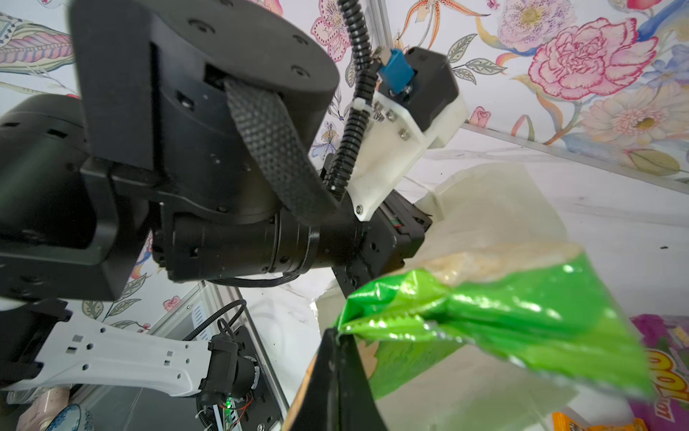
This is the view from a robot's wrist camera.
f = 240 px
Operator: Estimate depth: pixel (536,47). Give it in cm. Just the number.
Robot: 46.1
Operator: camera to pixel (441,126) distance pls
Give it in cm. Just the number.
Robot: 14.1
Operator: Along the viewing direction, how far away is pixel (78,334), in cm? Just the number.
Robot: 25.7
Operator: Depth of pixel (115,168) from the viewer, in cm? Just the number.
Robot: 8.2
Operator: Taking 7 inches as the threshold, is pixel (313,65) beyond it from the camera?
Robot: No
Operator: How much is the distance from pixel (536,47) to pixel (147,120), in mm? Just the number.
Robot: 642
